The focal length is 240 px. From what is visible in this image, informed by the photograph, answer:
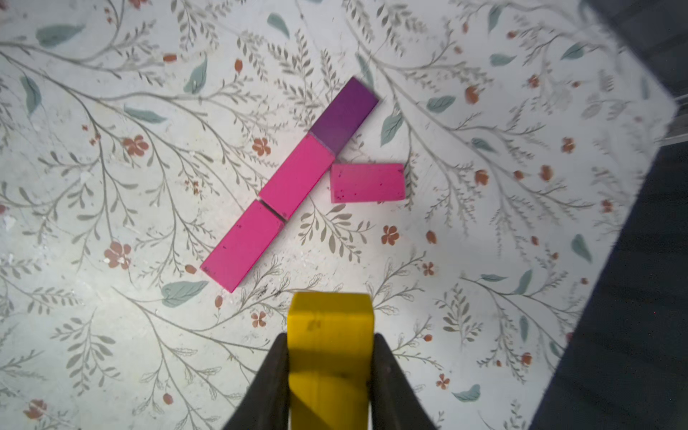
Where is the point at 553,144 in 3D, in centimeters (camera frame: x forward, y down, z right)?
(24.6, -6.3, 22.5)

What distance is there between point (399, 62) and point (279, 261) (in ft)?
0.646

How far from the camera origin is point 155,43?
0.187 meters

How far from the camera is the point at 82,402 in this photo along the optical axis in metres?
0.168

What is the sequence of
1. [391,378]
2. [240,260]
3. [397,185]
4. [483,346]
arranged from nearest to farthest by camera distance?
[391,378]
[240,260]
[397,185]
[483,346]

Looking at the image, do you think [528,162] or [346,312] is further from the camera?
[528,162]

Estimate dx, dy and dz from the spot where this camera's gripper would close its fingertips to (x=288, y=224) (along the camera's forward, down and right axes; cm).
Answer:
(10.3, -4.1, -3.7)

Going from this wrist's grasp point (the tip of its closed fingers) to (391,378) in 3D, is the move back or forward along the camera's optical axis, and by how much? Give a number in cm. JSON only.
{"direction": "back", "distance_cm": 2.5}

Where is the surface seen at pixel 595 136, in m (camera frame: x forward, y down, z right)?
(0.256, -0.074, 0.278)

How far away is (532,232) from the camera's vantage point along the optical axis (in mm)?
237

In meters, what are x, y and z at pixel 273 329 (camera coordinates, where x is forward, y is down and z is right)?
(0.192, 0.087, -0.047)

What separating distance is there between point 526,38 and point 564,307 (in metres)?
0.257

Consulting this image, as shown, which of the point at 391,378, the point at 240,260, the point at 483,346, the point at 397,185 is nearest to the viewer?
the point at 391,378

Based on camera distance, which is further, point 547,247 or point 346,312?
point 547,247

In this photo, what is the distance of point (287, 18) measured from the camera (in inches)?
8.09

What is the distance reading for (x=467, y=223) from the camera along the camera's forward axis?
225 millimetres

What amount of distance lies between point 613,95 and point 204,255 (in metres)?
0.438

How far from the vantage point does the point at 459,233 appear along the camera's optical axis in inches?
8.79

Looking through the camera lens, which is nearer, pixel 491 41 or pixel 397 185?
pixel 397 185

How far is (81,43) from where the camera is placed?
0.584 feet

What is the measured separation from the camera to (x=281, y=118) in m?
0.201

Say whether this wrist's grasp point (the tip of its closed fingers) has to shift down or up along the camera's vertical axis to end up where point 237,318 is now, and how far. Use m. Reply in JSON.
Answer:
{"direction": "down", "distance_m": 0.027}

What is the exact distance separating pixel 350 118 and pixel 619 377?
356 millimetres

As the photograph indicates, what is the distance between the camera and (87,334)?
170 millimetres

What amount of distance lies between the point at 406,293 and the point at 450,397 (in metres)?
0.096

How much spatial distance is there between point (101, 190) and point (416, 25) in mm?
292

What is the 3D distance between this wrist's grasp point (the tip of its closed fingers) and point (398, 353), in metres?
0.141
